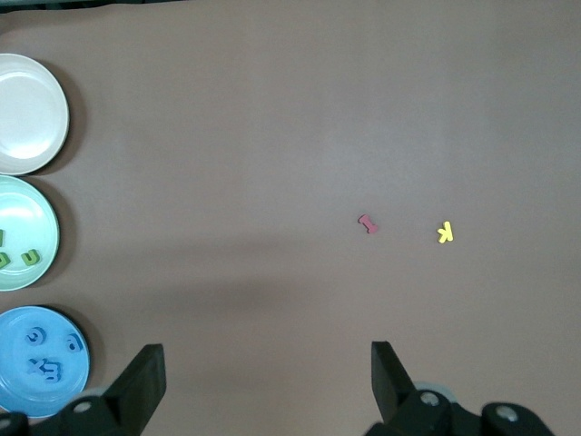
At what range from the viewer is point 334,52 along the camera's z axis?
0.57 meters

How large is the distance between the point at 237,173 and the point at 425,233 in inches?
13.01

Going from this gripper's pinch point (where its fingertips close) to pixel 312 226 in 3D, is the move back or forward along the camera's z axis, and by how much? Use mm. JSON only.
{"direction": "forward", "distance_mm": 428}

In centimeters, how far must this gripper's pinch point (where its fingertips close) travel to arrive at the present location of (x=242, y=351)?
48.4

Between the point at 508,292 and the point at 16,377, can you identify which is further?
the point at 16,377

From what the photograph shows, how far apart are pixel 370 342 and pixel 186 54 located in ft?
1.90

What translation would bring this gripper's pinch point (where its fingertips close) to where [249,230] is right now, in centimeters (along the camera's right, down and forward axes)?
(-6.3, -4.1, 43.3)

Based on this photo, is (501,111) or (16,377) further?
(16,377)

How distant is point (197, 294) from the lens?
0.61 metres

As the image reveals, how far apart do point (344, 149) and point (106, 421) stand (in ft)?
1.75

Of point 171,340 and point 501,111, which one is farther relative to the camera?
point 171,340

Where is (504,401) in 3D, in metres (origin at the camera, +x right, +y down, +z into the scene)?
(0.363, 0.311, 0.596)

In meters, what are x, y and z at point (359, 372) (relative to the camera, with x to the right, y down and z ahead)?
(0.115, 0.265, 0.604)

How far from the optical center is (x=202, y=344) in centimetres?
61.3

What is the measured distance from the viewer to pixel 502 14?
21.95 inches

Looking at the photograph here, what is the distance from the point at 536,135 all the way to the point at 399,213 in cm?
25.3

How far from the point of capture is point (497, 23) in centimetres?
55.9

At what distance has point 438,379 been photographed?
1.966 ft

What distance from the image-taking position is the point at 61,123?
0.59 m

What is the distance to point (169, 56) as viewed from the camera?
585 millimetres

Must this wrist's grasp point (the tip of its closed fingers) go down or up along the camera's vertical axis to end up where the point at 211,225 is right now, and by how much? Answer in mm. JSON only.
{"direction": "up", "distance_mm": 49}

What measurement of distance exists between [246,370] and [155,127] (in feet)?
1.47

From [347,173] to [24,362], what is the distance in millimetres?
659

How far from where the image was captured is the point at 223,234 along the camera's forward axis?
0.60 meters

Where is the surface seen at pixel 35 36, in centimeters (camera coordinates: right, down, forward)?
(-43.6, -31.1, 59.2)
